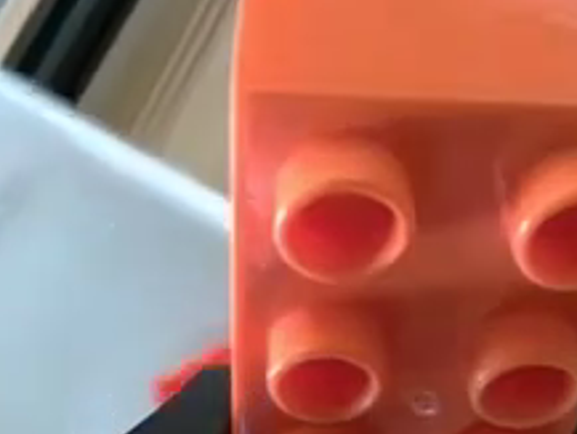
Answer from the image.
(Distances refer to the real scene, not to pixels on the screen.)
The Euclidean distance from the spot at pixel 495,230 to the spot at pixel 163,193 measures 8.6 inches.
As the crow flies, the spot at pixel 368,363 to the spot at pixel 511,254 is 0.5 inches.
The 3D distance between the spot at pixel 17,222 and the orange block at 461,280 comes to 9.4 inches.
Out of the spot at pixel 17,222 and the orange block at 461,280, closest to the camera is the orange block at 461,280.
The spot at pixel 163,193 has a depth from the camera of 10.7 inches.
